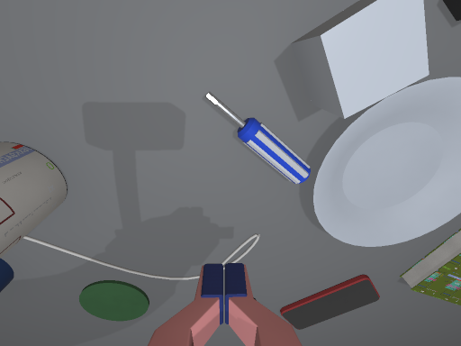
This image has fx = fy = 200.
- Tell me how to nudge the arm so it's aiming right at the coaster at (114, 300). (Unit: centimeters) Number only. Positive means right and up.
= [-15.6, -18.7]
- What is the separation between the fingertips and the block? (Unit: centimeters) Number only.
= 14.8
- In the wrist cam view, is the spot at (239, 144) up or down from where the gripper points, and by how much? (Unit: centimeters) Number only. Use signs: + is up.
= 4.0
- How deep is the coaster relative to the fingertips, in the gripper's pointing direction? (Unit: centimeters) Number only.
= 10.1
- If the hand keeps moving straight where it points, how far until the fingertips are level with the phone? (Unit: centimeters) Number only.
= 10.3
- sideways and vertical correction to aim the gripper at the screwdriver? (Unit: centimeters) Number only. Use signs: + is right and up.
= [3.7, 4.8]
